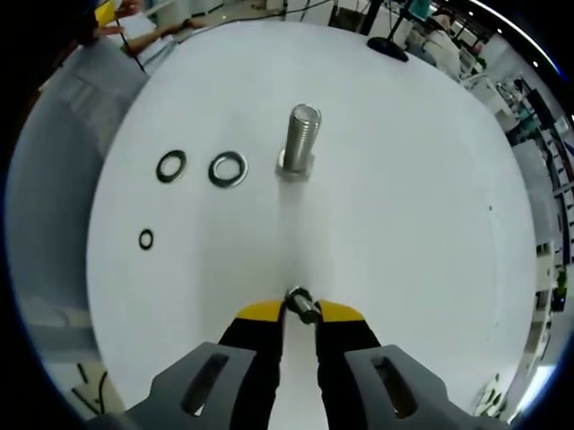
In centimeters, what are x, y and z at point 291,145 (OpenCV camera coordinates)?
(-0.1, -5.0, 12.4)

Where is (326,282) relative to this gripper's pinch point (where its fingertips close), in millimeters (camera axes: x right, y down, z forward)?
(22, -11, 18)

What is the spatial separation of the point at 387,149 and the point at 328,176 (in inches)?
3.41

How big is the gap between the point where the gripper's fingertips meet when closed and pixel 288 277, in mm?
24

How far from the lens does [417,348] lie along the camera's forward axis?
0.439 feet

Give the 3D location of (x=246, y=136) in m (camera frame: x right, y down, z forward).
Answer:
(-0.046, -0.079, 0.167)

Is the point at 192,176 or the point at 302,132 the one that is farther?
the point at 192,176

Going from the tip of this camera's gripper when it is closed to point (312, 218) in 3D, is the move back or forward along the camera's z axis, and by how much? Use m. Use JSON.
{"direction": "forward", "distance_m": 0.029}

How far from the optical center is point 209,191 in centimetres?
15.0

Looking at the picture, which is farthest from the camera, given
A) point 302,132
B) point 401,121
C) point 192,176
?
point 401,121

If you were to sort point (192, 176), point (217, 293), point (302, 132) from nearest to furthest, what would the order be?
point (302, 132) < point (217, 293) < point (192, 176)

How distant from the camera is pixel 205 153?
15.8 cm

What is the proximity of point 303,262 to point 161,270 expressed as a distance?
121 mm

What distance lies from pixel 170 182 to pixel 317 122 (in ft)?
0.454

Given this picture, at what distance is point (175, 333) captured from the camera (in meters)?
0.116

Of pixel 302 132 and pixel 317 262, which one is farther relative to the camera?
pixel 317 262

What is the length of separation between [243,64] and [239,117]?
0.394 feet

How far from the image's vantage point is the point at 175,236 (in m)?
0.137

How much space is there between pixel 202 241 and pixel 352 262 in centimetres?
12.3

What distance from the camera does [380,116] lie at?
0.198 meters

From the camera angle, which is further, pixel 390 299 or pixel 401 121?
pixel 401 121

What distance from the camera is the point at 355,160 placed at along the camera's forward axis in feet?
0.570

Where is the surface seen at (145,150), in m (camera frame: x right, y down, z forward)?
(-0.163, -0.075, 0.152)

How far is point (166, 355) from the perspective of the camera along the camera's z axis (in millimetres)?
108

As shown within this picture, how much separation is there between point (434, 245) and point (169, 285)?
259 millimetres

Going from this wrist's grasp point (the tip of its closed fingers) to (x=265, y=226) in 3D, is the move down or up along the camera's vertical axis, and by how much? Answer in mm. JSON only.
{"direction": "up", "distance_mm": 56}

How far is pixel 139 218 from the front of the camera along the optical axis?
0.445 ft
